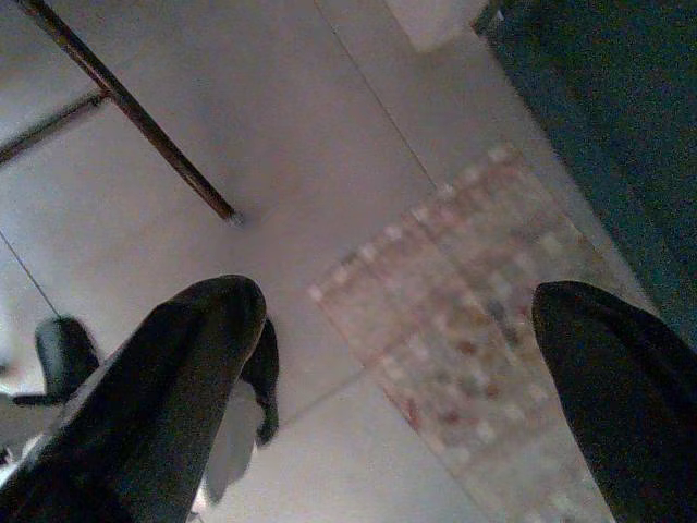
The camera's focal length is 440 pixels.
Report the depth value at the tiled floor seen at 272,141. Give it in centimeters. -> 63.1 cm.
